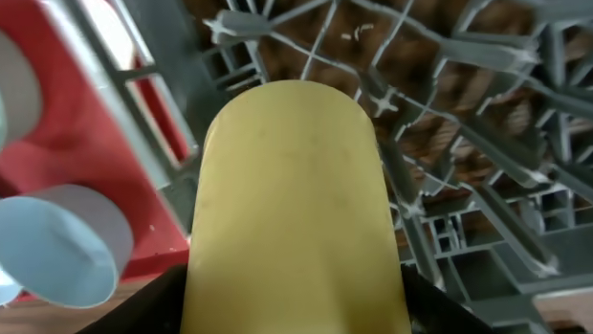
Can you tell if pixel 360,18 is more than 10 centimetres away from the camera?
Yes
Point to any cup.
289,206
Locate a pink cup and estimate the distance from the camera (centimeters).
Not in view
